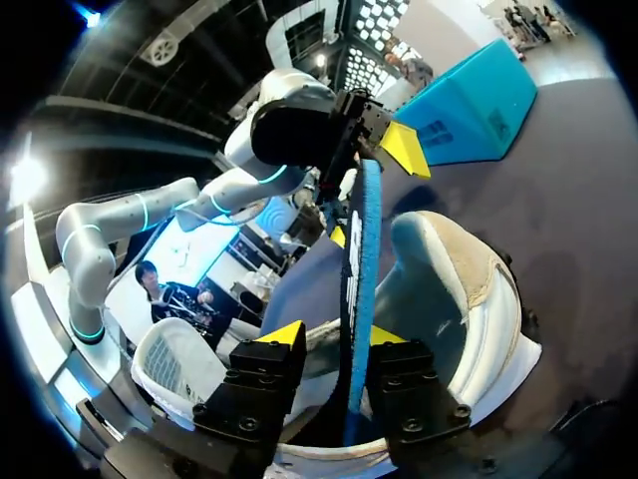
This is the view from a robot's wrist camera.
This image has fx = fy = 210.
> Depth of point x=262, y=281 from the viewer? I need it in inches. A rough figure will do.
Maybe 151 inches.
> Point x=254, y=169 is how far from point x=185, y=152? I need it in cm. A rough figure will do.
Just about 631 centimeters.
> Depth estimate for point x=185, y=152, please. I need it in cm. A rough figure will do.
Depth: 446 centimeters.
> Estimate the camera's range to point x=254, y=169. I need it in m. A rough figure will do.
It's roughly 0.33 meters from the lens.
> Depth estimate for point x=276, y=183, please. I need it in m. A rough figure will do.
That's 0.38 meters.
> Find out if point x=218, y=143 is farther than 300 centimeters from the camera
Yes.
